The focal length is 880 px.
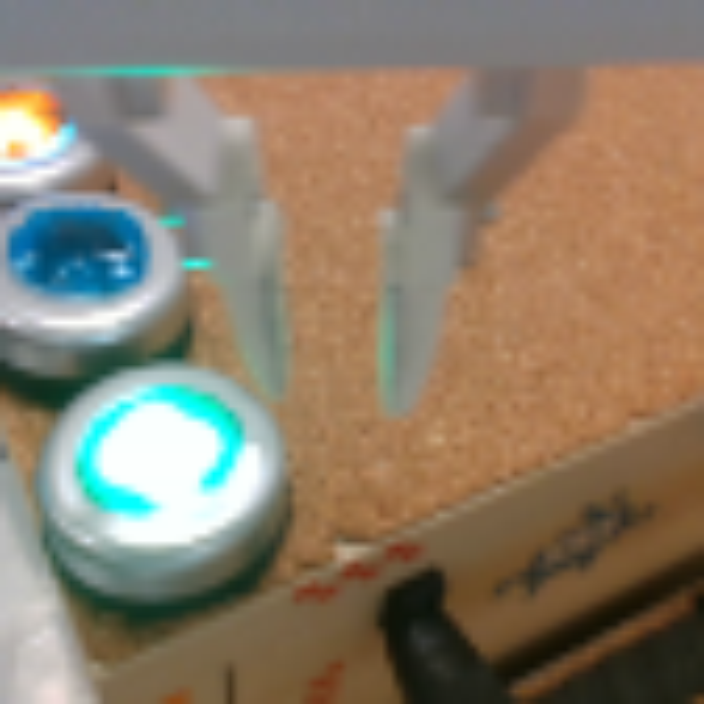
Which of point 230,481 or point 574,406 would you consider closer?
point 230,481

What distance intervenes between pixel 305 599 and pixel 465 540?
68 mm

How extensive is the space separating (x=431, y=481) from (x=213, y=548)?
0.085m

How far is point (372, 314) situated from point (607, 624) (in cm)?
32.6

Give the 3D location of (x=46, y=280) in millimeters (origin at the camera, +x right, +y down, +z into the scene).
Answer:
(-99, -23, 278)

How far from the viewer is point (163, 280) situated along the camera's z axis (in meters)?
0.288

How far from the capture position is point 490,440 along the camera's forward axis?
0.307 meters

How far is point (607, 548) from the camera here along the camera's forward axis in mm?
435

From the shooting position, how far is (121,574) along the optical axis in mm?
236

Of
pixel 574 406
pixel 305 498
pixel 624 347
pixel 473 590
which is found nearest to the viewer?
pixel 305 498

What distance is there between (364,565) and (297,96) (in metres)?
0.243

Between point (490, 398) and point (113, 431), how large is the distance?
0.136 m

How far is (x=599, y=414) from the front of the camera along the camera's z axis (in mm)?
319

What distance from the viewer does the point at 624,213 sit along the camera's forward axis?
0.392 metres

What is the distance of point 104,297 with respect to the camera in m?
0.279

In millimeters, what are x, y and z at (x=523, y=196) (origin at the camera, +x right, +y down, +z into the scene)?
(73, -70, 394)

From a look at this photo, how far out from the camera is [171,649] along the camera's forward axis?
10.15 inches

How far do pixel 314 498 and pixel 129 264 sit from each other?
0.318 feet

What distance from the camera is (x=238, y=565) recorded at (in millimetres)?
247

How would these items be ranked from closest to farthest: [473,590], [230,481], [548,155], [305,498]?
[230,481] → [305,498] → [473,590] → [548,155]

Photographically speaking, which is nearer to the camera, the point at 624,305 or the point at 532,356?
the point at 532,356

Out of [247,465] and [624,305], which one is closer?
[247,465]

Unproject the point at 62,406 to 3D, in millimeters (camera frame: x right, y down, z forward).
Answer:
(-100, 18, 298)
